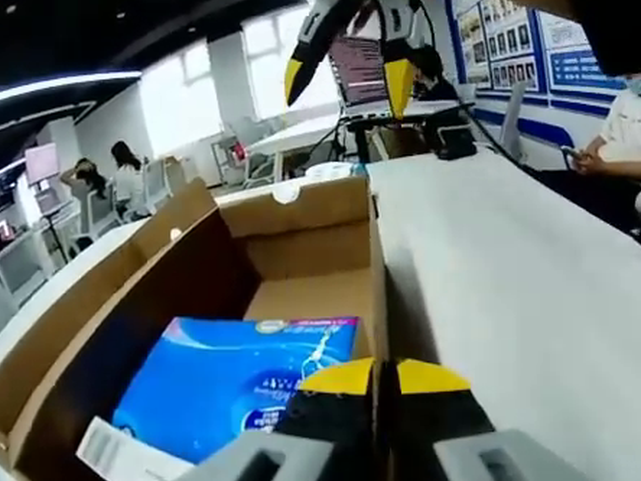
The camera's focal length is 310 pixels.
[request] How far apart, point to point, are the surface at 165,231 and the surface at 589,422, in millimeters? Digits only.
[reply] 433
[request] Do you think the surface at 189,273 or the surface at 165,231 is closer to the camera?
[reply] surface at 189,273
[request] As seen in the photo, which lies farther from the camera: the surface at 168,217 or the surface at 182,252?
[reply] surface at 168,217
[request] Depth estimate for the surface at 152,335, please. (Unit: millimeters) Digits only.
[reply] 185
